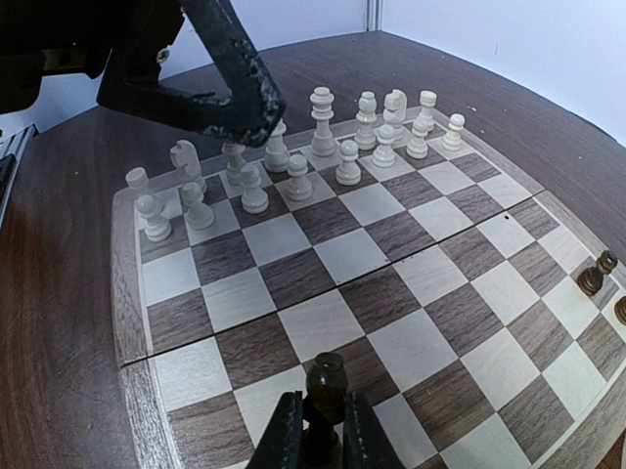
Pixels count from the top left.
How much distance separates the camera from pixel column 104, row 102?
roughly 100 millimeters
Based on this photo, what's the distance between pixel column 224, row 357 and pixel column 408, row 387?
roughly 78 millimeters
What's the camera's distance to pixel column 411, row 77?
roughly 410 millimeters
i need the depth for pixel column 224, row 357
roughly 132 millimeters
